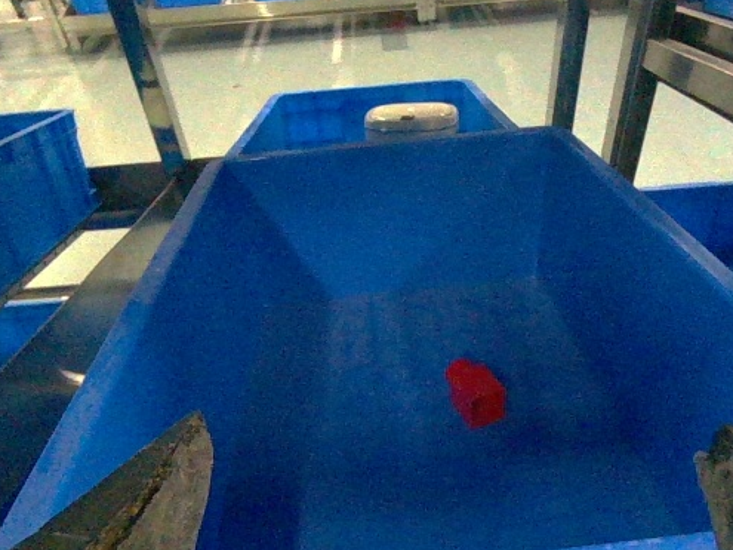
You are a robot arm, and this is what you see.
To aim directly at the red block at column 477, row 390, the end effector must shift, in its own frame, down.
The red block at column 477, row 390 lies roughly 15 in from the fingertips.
